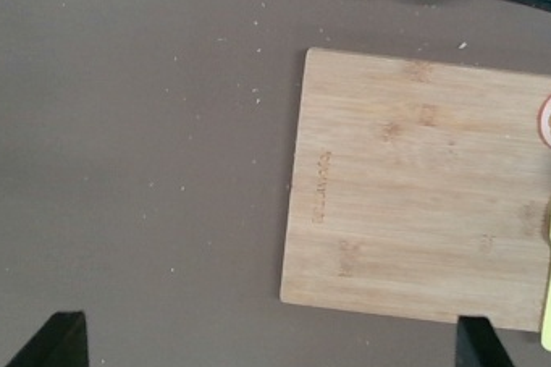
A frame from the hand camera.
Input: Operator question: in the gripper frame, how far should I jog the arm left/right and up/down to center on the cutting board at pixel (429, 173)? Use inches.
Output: Right by 4.4 inches and down by 1.9 inches
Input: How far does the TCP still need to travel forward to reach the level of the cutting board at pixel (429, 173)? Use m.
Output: Roughly 0.383 meters
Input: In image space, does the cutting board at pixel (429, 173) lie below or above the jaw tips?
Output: Above
